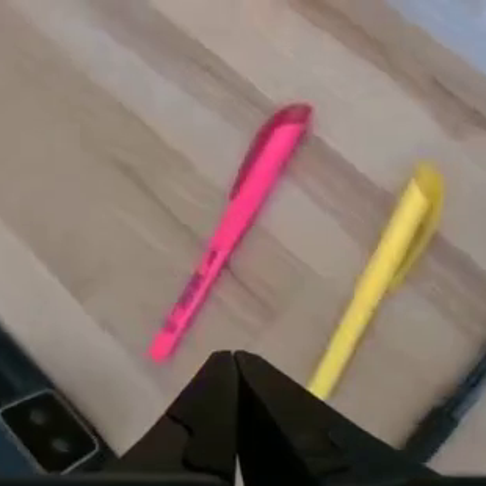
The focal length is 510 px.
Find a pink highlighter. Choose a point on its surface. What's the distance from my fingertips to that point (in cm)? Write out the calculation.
Where the fingertips would meet: pixel (231, 369), depth ≈ 10.9 cm
Pink highlighter: pixel (279, 137), depth ≈ 22.2 cm
Forward = object depth − fingertip depth = 22.2 − 10.9 = 11.3 cm
Right of the fingertips ≈ 3.2 cm
Down from the fingertips ≈ -8.2 cm
Straight-line distance = √(forward² + right² + down²) = √(11.3² + 3.2² + (-8.2)²) = 14.3 cm
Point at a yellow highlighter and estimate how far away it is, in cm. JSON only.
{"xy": [416, 217], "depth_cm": 20.1}
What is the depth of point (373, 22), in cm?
21.2
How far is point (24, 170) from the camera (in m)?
0.268
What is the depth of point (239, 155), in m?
0.232
